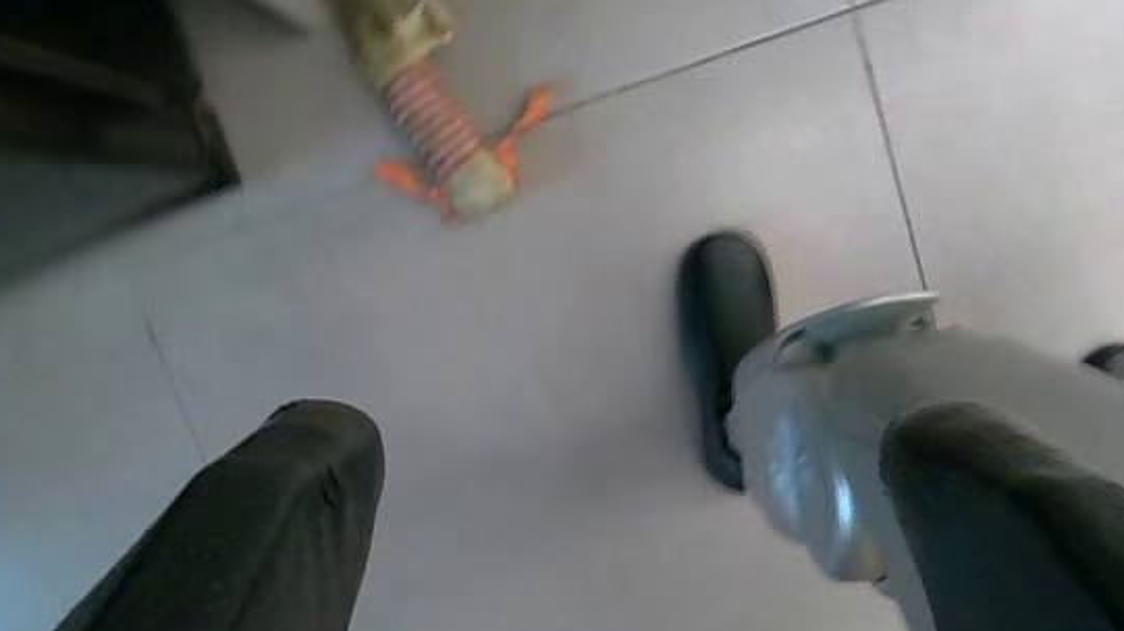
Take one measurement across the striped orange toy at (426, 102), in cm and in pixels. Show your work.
Real size ≈ 14.9 cm
Edges: (346, 35), (517, 179)
Apparent size = √((517 - 346)² + (179 - 35)²) = 224 px
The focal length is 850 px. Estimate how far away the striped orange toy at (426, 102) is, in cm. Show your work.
Depth = focal length · real size / apparent size = 850 · 14.9 / 224 = 56.5 cm
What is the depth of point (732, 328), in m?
0.60
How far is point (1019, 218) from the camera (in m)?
0.58
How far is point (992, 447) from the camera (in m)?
0.09
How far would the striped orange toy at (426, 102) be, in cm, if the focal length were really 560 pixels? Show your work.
Depth = focal length · real size / apparent size = 560 · 14.9 / 224 = 37.2 cm
